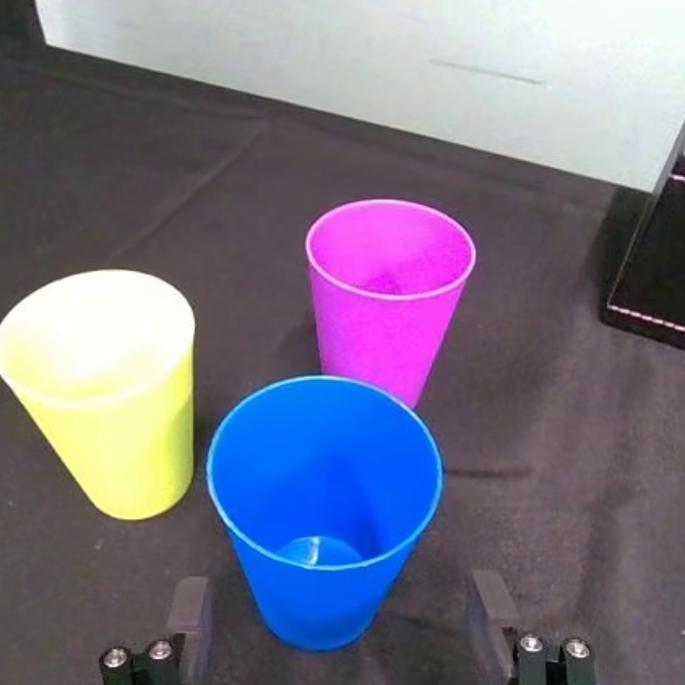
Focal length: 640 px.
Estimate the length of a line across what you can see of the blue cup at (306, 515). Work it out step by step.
Physical size ~ 6.0 cm
Opposite edges: (234, 546), (439, 459)
Size in the image = sqrt((439 - 234)**2 + (546 - 459)**2) = 223 px
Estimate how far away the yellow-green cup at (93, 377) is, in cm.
23.8
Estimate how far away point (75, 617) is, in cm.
22.8
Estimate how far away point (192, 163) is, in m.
0.45
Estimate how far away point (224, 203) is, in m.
0.41
